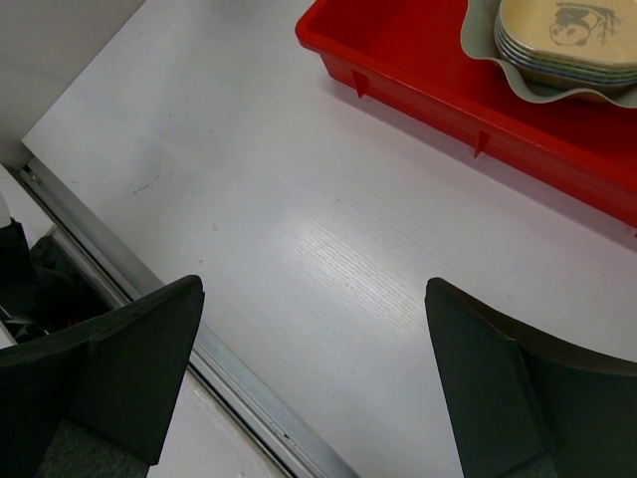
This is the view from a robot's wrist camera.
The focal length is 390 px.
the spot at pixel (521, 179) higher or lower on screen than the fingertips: higher
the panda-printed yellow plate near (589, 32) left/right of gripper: right
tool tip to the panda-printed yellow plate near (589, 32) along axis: 290 mm
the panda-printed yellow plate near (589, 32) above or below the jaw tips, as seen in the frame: above
